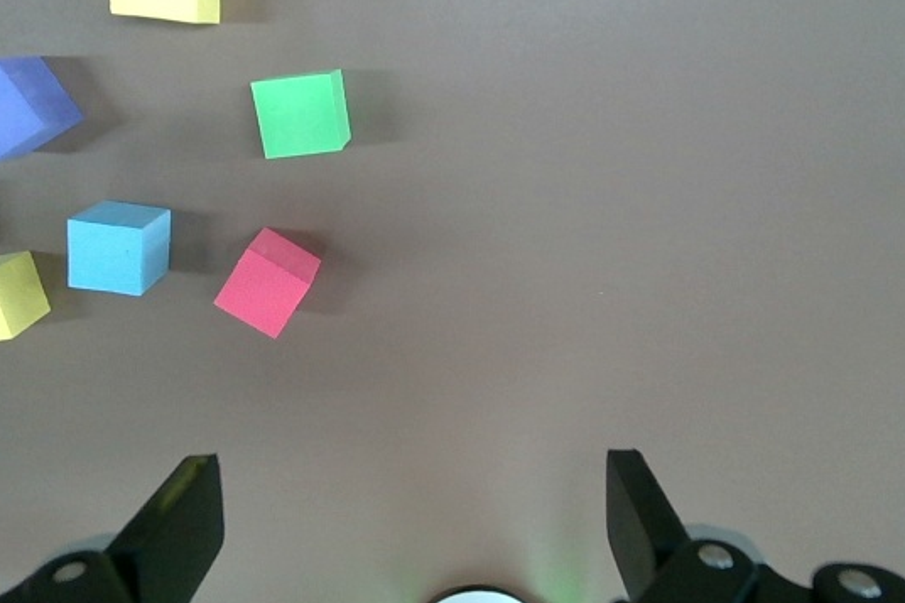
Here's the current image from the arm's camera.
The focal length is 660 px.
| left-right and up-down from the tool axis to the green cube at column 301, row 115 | 4.2 in left, 4.1 in up |
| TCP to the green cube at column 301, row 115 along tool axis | 14.0 in |
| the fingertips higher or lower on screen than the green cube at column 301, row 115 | lower |
